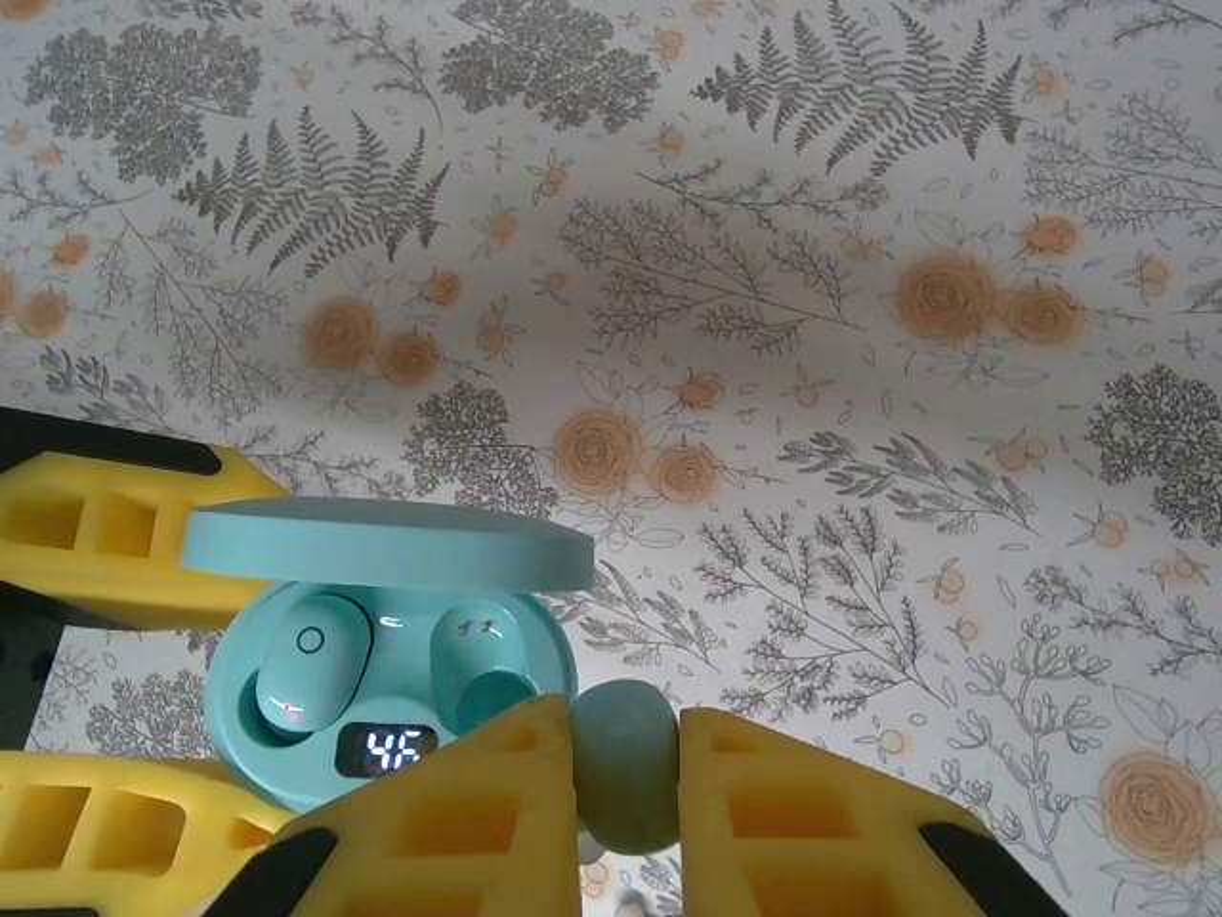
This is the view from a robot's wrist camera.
Determine the physical width of the earbud at pixel (x=312, y=669). Measure in centimetres. Reply in plain English. Just about 1.5 cm.
Next: overall length of the earbud at pixel (x=312, y=669). Measure in centimetres. Reply in plain English. around 2.2 cm
Does the teal charging case or the lid sit farther from the camera? Reply in plain English. My answer is the teal charging case.
How far away does the earbud at pixel (x=312, y=669) sit from the point where this was shot? Measure in centimetres. Reply in plain English. That's 11.3 cm.
